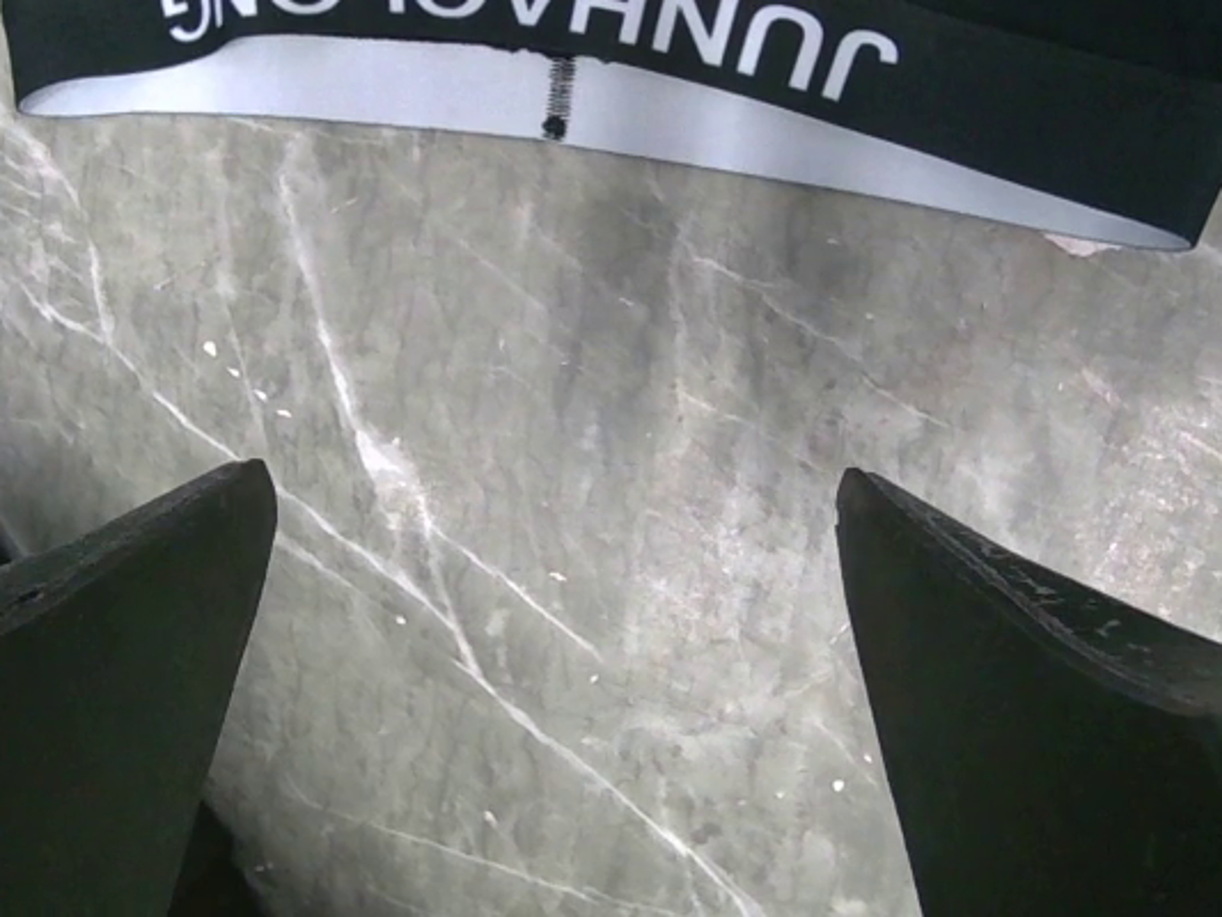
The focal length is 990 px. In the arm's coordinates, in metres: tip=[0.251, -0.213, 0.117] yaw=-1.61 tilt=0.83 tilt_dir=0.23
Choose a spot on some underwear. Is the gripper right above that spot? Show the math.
Underwear: pixel (913, 10)
Spot straight below the gripper: (684, 403)
Error right in the picture ~ 0.051 m
Error up in the picture ~ 0.091 m
Picture right, in the arm's axes = (cos(yaw), sin(yaw)) = (cos(-1.61), sin(-1.61)) = (-0.039, -0.999)
Picture up, in the arm's axes = (-sin(yaw), cos(yaw)) = (0.999, -0.039)
Move = error right * picture right + error up * picture up = 0.051 * (-0.039, -0.999) + 0.091 * (0.999, -0.039) = (0.089, -0.054) m
Goal = tip + move = (0.251, -0.213) + (0.089, -0.054) = (0.340, -0.267) m
Length of the move = sqrt(0.089**2 + (-0.054)**2) = 0.104 m
Lined up (within 0.02 m)? 0.104 >= 0.02, so no
